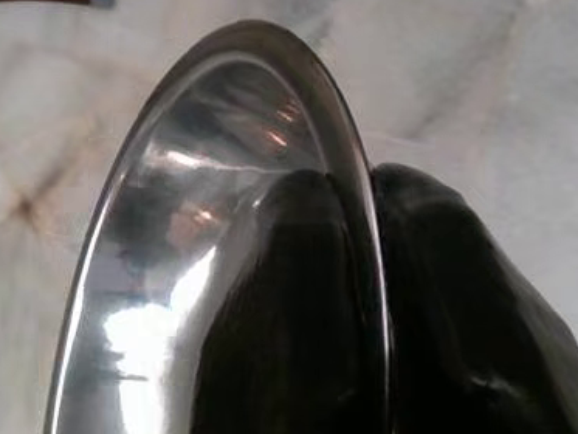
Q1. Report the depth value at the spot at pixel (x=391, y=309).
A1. approx. 7.1 cm

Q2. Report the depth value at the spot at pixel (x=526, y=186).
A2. approx. 64.3 cm

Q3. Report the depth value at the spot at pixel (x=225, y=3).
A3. approx. 80.1 cm

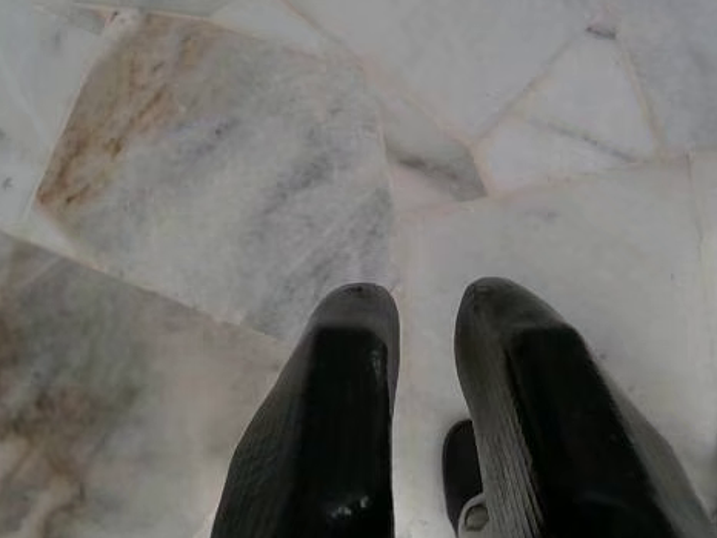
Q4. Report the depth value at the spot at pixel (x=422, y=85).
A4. approx. 70.6 cm

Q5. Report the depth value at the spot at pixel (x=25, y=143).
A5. approx. 76.4 cm

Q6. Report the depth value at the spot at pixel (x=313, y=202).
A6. approx. 70.3 cm

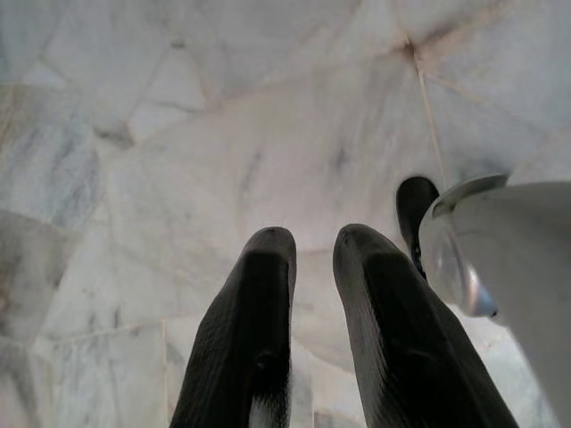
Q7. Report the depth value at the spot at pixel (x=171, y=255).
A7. approx. 77.7 cm

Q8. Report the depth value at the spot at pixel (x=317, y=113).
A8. approx. 66.6 cm

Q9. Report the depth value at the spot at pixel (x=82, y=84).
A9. approx. 85.5 cm

